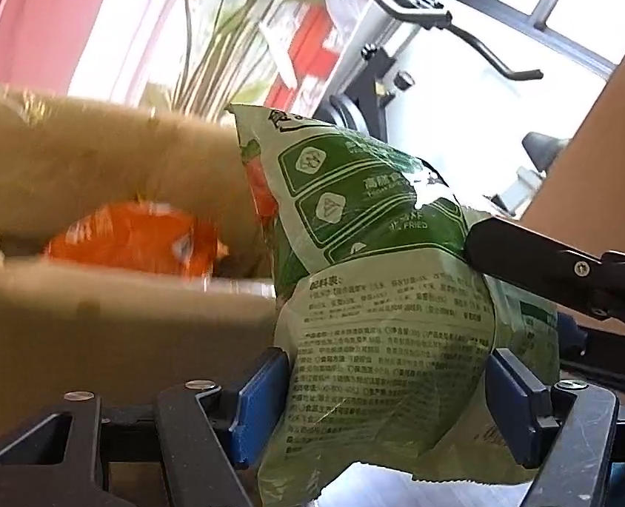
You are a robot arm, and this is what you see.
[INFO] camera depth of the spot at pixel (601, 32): 134cm
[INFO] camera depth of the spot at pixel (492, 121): 142cm
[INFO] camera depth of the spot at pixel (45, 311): 20cm
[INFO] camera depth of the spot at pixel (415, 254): 14cm
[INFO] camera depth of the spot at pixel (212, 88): 64cm
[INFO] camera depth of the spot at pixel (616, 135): 59cm
